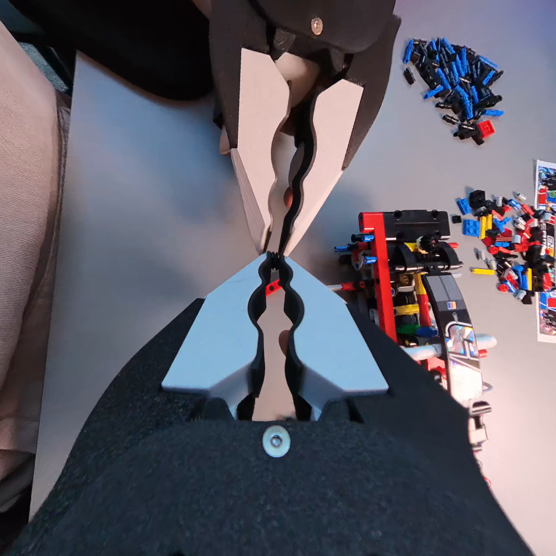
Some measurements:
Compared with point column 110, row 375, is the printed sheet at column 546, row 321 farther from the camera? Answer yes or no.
Yes.
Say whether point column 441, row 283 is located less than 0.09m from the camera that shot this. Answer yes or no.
No.
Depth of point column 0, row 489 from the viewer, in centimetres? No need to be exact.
Approximately 18cm.
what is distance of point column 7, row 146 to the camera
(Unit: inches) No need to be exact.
Its depth is about 5in.
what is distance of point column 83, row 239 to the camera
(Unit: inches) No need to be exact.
Close to 7in.
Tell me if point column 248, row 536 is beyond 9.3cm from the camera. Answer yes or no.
No.
